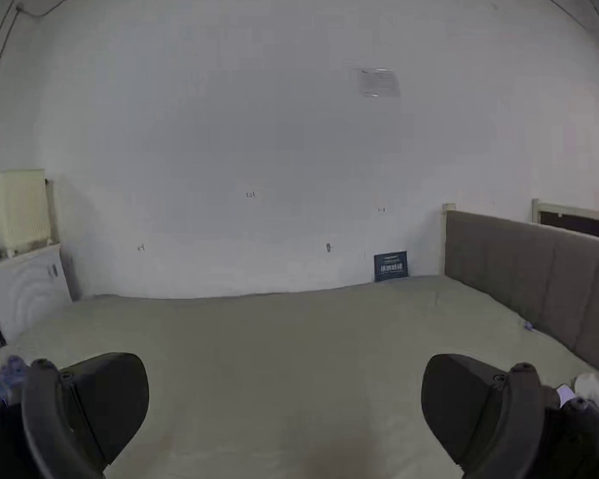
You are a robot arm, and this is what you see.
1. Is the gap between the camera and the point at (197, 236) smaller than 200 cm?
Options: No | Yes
Yes
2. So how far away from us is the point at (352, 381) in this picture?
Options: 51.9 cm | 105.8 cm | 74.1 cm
51.9 cm
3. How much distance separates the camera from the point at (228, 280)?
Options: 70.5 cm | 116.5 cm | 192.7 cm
116.5 cm
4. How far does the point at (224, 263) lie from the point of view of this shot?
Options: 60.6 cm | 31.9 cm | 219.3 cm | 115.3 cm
115.3 cm
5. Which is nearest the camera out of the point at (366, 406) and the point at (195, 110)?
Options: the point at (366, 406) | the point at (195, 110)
the point at (366, 406)
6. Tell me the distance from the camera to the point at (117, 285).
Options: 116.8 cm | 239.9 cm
116.8 cm
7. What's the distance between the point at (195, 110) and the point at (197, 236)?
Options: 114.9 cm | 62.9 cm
62.9 cm
